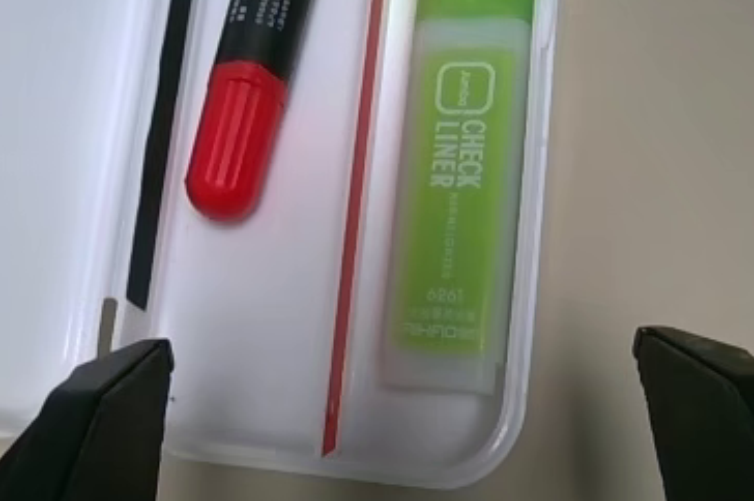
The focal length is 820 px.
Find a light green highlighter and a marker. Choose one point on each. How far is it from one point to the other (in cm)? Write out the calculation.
Light green highlighter: pixel (454, 247), depth ~ 16.1 cm
Marker: pixel (243, 133), depth ~ 17.6 cm
Offset across the image ~ 5.0 cm
Depth offset = 17.6 - 16.1 = 1.5 cm
Distance = sqrt(offset across the image**2 + depth offset**2) = sqrt(5.0**2 + 1.5**2) = 5.2 cm
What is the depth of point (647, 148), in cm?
17.2
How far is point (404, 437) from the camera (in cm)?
16.6
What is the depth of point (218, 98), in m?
0.18
